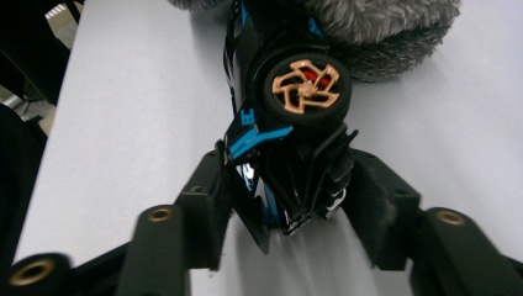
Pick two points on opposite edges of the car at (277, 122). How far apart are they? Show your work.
Real size ≈ 3.1 cm
Opposite edges: (233, 122), (342, 122)
Apparent size = 342 - 233 = 109 px
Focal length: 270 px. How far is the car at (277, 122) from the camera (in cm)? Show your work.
Distance = focal length · real size / apparent size = 270 · 3.1 / 109 = 7.7 cm
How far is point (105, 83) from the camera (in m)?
0.17
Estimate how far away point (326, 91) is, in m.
0.07
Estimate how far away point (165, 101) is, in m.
0.15
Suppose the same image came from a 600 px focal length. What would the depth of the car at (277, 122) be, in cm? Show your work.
Distance = focal length · real size / apparent size = 600 · 3.1 / 109 = 17.1 cm
